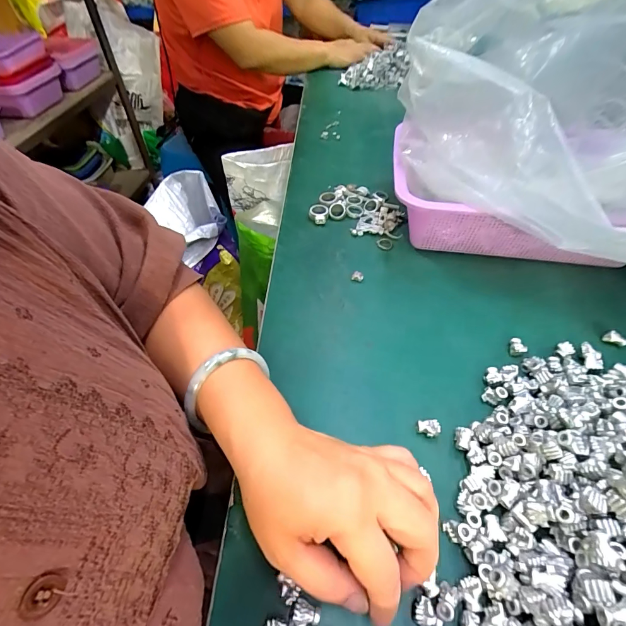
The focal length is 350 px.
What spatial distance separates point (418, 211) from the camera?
36.2 cm

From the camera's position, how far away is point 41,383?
146 mm

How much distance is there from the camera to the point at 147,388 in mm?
197

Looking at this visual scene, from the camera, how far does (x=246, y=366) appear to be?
0.258 m

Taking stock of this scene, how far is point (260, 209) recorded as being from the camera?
67.9 cm

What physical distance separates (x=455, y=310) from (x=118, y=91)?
1536mm

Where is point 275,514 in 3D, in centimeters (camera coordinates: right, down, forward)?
(-2.0, 10.7, 18.8)

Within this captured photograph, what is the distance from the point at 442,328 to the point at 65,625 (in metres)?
0.331

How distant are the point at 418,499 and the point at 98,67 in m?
1.656

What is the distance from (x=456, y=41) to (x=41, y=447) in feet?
1.568

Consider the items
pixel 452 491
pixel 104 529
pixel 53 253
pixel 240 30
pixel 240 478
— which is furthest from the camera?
pixel 240 30

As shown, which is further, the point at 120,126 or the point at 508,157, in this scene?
the point at 120,126

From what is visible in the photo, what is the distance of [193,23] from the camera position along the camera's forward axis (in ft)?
2.474

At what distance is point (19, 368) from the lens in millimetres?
141

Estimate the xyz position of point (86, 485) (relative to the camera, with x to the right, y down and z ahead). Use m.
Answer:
(-0.092, 0.070, 0.144)

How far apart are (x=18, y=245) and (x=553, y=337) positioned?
1.337ft

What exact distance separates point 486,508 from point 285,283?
0.276 m

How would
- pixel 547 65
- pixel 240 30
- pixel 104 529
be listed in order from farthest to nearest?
pixel 240 30 > pixel 547 65 > pixel 104 529

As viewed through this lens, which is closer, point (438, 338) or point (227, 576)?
point (227, 576)

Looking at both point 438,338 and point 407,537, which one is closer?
point 407,537

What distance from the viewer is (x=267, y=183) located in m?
0.717

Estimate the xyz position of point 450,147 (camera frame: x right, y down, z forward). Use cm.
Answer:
(13.9, -16.7, 35.8)

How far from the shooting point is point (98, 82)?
4.208 ft
